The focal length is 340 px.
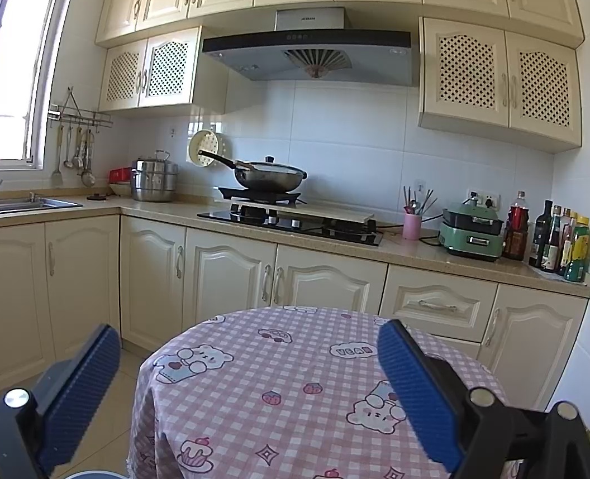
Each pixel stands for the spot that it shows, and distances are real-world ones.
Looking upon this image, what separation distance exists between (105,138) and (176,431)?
2104 millimetres

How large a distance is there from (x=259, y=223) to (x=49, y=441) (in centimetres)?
137.4

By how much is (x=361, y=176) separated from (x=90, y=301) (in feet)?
4.763

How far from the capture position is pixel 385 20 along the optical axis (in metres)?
1.270

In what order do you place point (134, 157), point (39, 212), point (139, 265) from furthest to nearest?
point (134, 157)
point (139, 265)
point (39, 212)

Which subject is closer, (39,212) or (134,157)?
(39,212)

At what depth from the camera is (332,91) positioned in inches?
65.87

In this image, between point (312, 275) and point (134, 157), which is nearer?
point (312, 275)

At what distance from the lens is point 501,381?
1.039 metres

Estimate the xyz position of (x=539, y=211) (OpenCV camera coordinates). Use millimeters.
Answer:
(1225, -128, 1388)

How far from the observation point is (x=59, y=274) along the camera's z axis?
1203 mm

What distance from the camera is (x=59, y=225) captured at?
3.827 feet

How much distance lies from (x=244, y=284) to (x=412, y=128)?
1.086 meters

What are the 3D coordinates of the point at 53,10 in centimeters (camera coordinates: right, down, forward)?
(-138.9, -139.0, 133.9)

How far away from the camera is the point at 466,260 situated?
111.5cm

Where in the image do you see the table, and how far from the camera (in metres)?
(272,417), 0.393 metres

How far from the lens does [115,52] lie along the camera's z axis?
172.6cm

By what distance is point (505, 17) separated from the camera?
968mm
